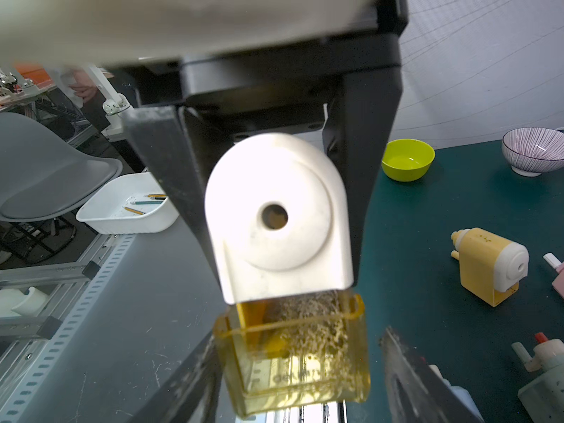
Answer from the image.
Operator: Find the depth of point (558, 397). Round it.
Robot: About 20 centimeters from the camera.
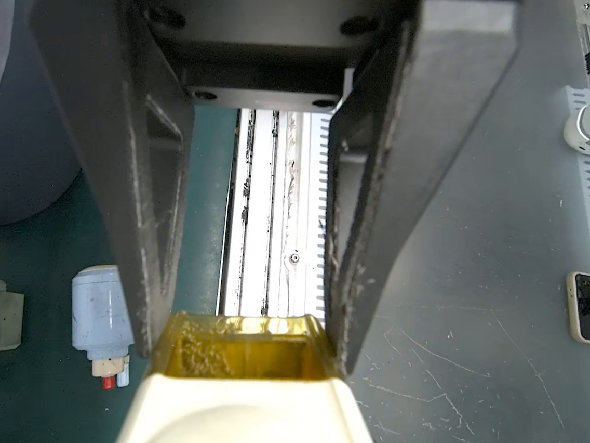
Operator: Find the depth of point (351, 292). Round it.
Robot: About 8 centimeters from the camera.
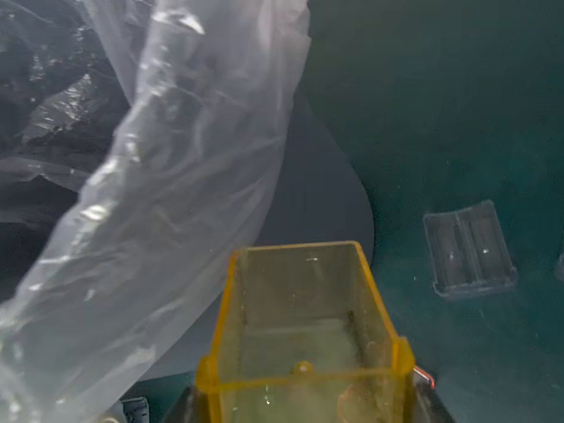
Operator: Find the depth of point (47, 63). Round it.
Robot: About 26 centimeters from the camera.
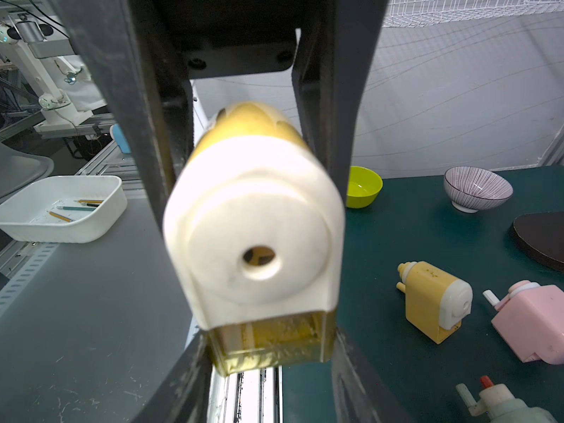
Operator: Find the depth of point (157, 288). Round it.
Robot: About 41 centimeters from the camera.
